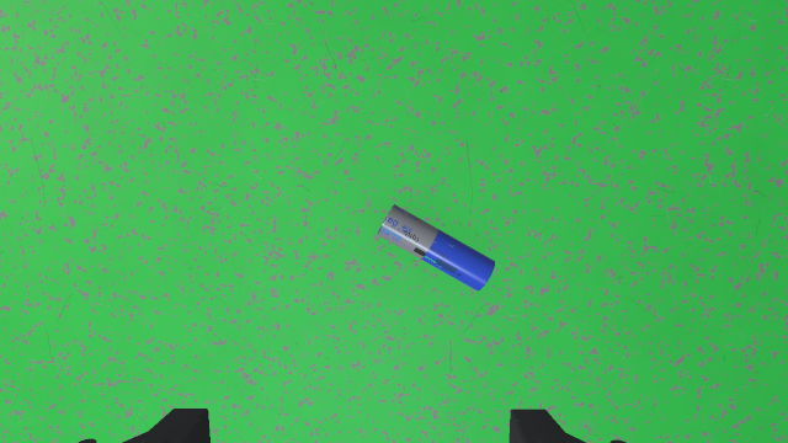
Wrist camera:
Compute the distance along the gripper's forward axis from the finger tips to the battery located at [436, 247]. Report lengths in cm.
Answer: That'd be 16.7 cm.
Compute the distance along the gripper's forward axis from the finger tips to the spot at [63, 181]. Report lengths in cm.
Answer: That'd be 20.0 cm.
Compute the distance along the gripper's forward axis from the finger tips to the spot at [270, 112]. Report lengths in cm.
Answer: That'd be 19.2 cm.
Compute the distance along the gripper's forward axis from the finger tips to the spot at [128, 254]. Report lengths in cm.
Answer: That'd be 19.9 cm.
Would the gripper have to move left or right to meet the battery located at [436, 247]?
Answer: From what I can see, right.
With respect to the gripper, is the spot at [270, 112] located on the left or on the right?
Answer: Left, judging by the image.
